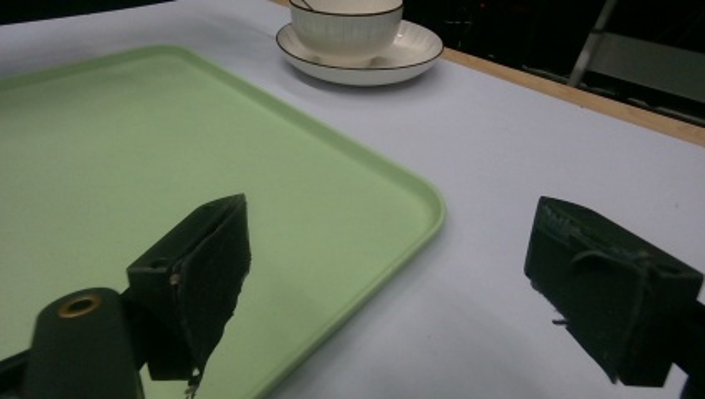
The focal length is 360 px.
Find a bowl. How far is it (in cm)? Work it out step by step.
Position in the image: (346, 29)
Endpoints: (296, 33), (396, 33)
Apparent size = 396 - 296 = 100 px
Real size: about 9.7 cm
Depth = focal length * real size / apparent size = 360 * 9.7 / 100 = 34.9 cm
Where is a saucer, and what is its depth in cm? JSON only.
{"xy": [414, 50], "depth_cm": 39.6}
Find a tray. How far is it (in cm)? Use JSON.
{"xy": [143, 135], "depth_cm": 28.7}
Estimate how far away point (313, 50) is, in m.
0.35
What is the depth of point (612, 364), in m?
0.07
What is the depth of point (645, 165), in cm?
28.9
